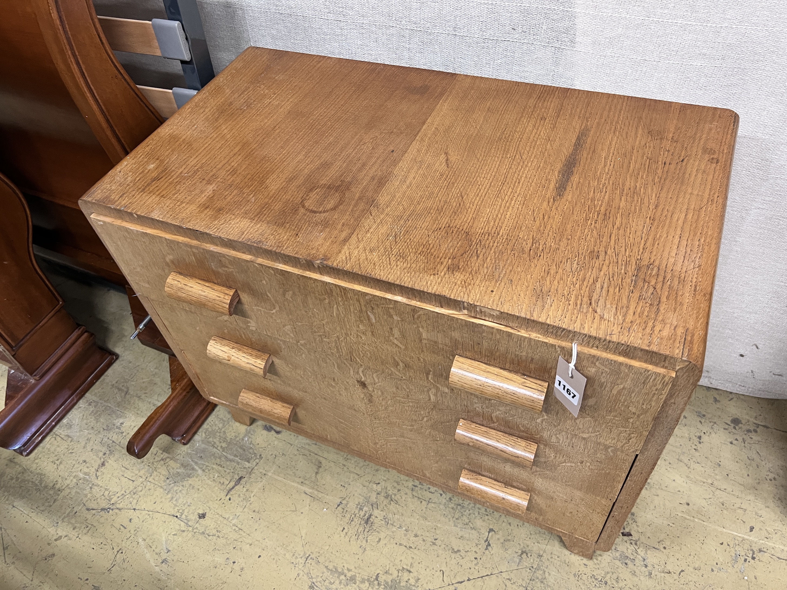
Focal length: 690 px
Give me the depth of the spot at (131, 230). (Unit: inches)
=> Roughly 34.3 inches.
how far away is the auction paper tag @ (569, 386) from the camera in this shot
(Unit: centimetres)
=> Maybe 74.5 centimetres.
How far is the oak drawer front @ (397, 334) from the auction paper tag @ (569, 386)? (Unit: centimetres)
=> Roughly 20.6 centimetres in a straight line.
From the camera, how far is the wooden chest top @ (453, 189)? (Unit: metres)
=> Looks like 0.836 metres.
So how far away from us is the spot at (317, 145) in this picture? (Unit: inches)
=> Roughly 36.0 inches from the viewpoint.
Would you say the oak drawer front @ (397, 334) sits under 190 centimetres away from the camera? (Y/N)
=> Y
